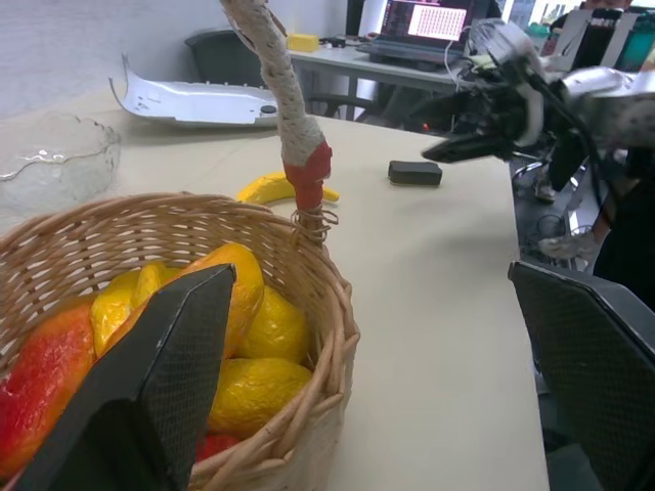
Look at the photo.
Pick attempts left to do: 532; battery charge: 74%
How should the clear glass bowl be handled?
Hold it gently but securely and set it down softly, since glass can chip or break.
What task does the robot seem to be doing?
Handling a basket of fruit
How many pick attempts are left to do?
There are 532 pick attempts left to do.
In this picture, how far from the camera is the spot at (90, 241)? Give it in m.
Approx. 0.238 metres
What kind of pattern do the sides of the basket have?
The sides have a woven wicker pattern.
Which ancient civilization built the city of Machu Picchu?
The Inca built Machu Picchu.
